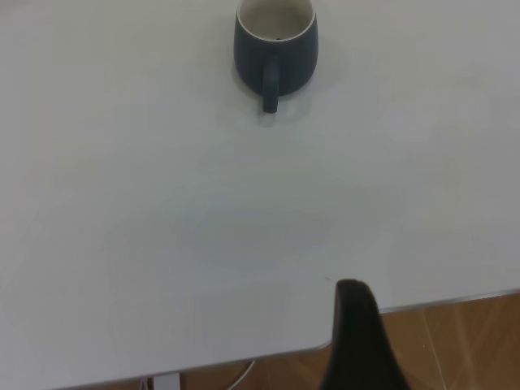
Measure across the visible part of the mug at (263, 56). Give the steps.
Real size ≈ 9.0 cm
Endpoints: (234, 56), (317, 56)
Apparent size = 317 − 234 = 83 px
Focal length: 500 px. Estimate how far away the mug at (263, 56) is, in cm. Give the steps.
Distance from the camera = focal length × real size ÷ apparent size = 500 × 9.0 ÷ 83 = 54.2 cm
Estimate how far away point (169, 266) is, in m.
0.488
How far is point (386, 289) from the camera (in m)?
0.476
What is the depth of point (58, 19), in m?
0.621
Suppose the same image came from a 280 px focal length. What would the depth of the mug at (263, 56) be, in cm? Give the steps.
Distance from the camera = focal length × real size ÷ apparent size = 280 × 9.0 ÷ 83 = 30.4 cm
